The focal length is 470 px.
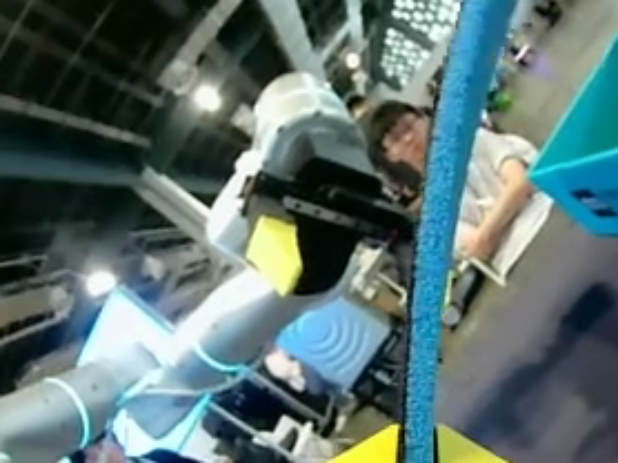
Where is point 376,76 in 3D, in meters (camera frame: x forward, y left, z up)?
(7.639, -1.070, 2.641)

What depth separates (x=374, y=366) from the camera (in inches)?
131.70

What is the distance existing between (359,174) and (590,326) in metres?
0.355

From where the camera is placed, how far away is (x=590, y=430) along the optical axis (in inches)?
14.02

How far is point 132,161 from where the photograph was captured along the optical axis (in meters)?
6.424

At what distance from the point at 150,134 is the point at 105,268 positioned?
7.154 ft

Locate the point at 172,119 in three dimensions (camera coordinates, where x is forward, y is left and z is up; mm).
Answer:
(6651, 2084, 1645)

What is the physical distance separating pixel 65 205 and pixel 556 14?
766.3 cm

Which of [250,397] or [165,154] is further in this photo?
[165,154]

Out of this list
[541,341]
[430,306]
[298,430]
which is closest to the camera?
[430,306]

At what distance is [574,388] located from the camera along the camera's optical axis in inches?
16.71

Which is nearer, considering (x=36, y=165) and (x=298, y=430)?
(x=298, y=430)

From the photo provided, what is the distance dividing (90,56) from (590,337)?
5.547 meters

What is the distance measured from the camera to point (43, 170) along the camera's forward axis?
15.883 ft

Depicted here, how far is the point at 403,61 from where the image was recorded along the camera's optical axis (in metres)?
7.546

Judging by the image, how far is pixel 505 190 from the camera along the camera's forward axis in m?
1.519

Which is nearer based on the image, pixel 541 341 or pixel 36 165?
pixel 541 341

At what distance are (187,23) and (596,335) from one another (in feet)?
20.981

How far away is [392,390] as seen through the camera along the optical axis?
3640 millimetres

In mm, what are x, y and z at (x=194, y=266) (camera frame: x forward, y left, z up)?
(7861, 1978, -562)

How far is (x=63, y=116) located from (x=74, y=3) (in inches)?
53.24

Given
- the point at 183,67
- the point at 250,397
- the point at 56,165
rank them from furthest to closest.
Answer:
the point at 183,67
the point at 56,165
the point at 250,397

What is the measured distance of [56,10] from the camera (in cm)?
386.8
